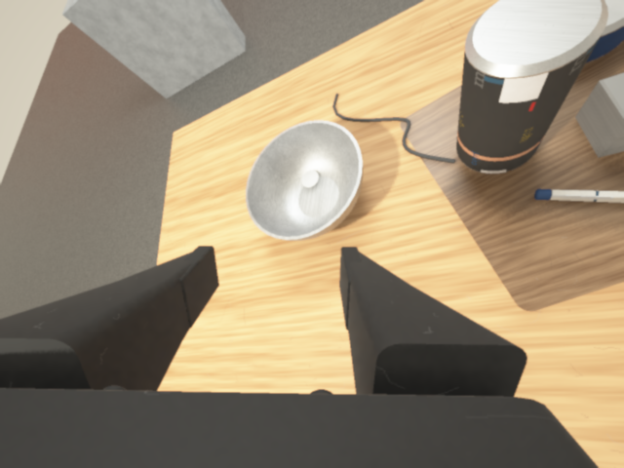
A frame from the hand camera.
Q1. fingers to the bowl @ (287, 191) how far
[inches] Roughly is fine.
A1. 9

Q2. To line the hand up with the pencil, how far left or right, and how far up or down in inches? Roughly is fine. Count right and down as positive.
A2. [+9, +0]

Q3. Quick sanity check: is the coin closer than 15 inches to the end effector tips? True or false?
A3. true

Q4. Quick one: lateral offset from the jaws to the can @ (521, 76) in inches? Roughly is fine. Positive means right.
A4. +5

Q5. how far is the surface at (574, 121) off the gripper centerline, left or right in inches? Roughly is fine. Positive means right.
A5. +10

